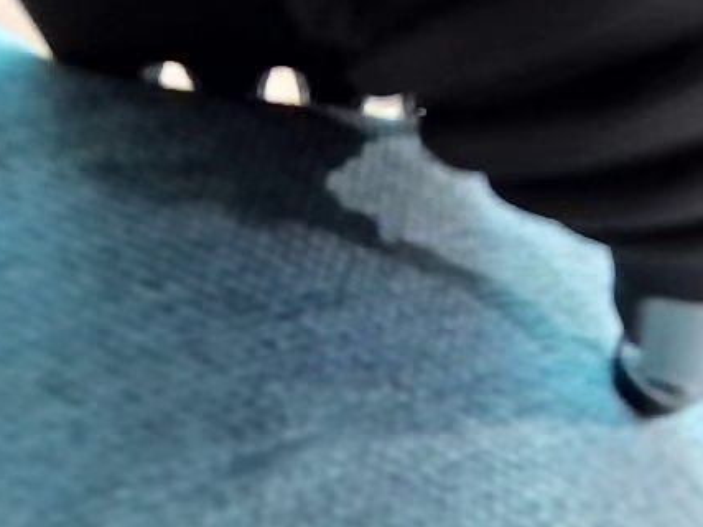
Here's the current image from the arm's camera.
For this image, determine the depth of the surface at (130, 302). Report lengths in centimeters. No need to be exact.

9

For this image, determine the depth of the fuzzy turquoise cushion at (277, 453). Report lengths in centimeters. No need to be exact.

8

For this image, determine the depth of the surface at (73, 119). Report lengths in centimeters. No need to be exact.

10

For this image, determine the depth of the surface at (219, 177). Report lengths in centimeters. No need to be exact.

10

